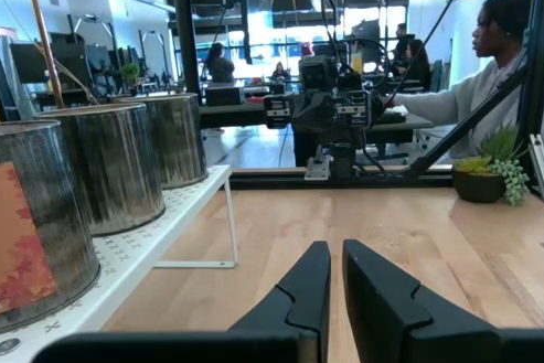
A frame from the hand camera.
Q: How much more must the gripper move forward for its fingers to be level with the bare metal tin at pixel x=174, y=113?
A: roughly 24.8 cm
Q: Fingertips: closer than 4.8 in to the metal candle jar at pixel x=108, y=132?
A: nope
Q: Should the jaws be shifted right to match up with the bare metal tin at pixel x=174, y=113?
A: nope
